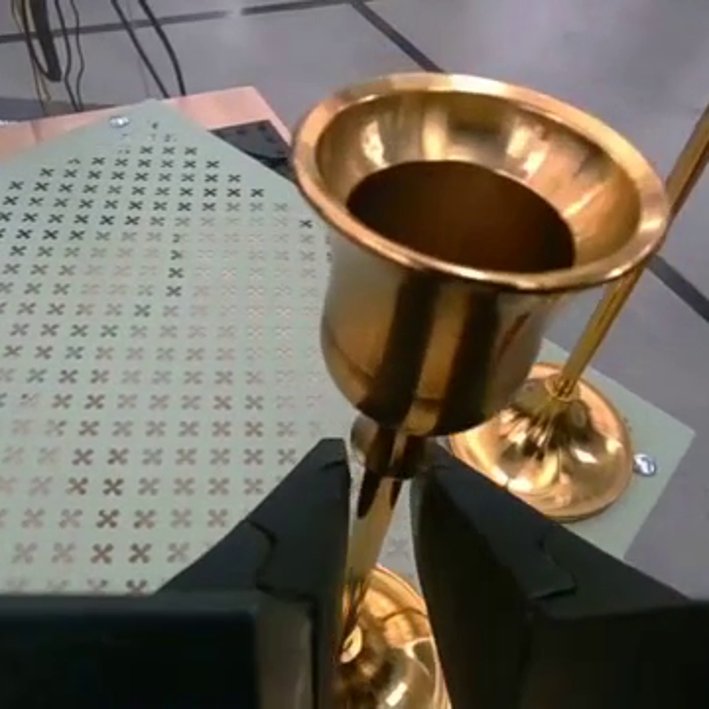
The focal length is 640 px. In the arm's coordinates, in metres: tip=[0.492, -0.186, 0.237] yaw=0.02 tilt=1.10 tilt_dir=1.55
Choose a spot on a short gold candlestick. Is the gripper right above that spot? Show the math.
Short gold candlestick: at (479, 217)
Where the gripper would land: (331, 651)
Offset right in the picture ≈ 0.008 m
Offset up in the picture ≈ 0.013 m
Picture right, in the arm's axes = (cos(yaw), sin(yaw)) = (cos(0.02), sin(0.02)) = (1.000, 0.020)
Picture up, in the arm's axes = (-sin(yaw), cos(yaw)) = (-0.020, 1.000)
Move = offset right * picture right + offset up * picture up = 0.008 * (1.000, 0.020) + 0.013 * (-0.020, 1.000) = (0.008, 0.013) m
Target = tip + move = (0.492, -0.186) + (0.008, 0.013) = (0.500, -0.173) m
Length of the move = sqrt(0.008^2 + 0.013^2) = 0.015 m
Lined up (within 0.02 m)? 0.015 < 0.02, so yes
